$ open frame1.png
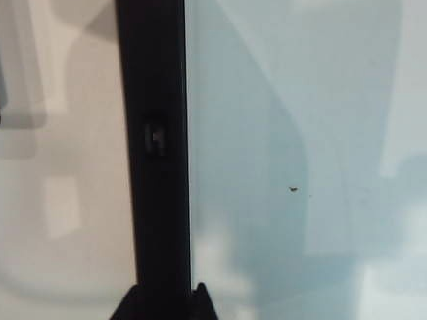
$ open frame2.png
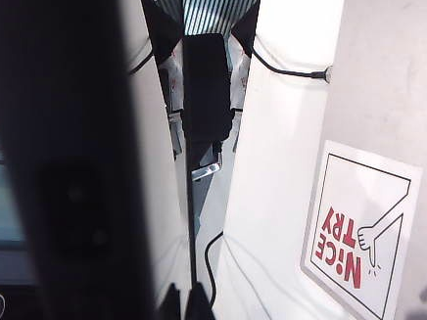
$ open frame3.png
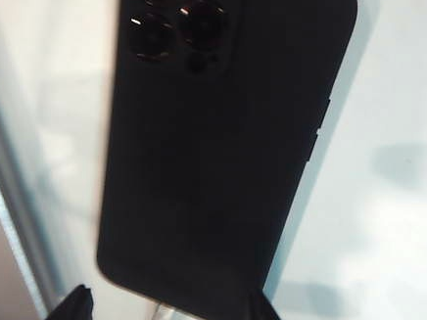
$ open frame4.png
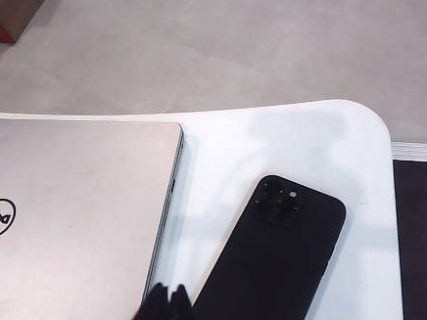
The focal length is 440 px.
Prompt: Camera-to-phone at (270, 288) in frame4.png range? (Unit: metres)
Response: 0.356

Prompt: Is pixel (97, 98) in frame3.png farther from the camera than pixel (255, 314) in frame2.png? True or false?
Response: false

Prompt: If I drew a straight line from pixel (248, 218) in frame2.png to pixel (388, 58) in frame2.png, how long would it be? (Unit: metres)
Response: 0.257

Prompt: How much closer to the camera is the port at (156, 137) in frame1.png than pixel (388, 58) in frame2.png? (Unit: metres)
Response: 0.178

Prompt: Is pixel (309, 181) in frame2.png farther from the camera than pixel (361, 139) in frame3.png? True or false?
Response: true

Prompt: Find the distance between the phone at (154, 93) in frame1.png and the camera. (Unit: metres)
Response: 0.072

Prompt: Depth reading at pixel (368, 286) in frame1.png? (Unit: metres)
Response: 0.196

